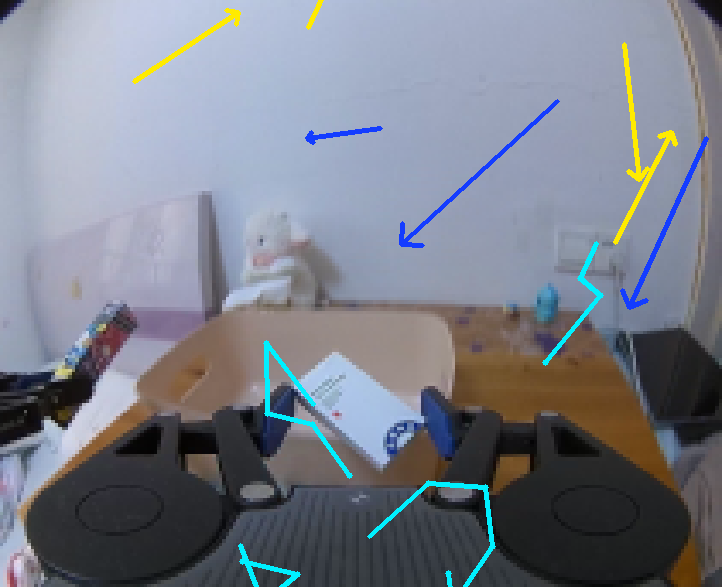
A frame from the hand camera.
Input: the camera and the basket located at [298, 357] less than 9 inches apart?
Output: No
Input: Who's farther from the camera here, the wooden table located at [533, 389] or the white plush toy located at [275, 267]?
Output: The white plush toy
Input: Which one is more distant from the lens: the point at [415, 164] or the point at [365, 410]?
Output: The point at [415, 164]
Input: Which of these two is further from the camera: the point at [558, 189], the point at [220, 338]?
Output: The point at [558, 189]
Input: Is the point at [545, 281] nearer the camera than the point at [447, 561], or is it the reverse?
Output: The point at [447, 561]
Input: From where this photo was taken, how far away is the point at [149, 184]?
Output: Around 31.8 inches
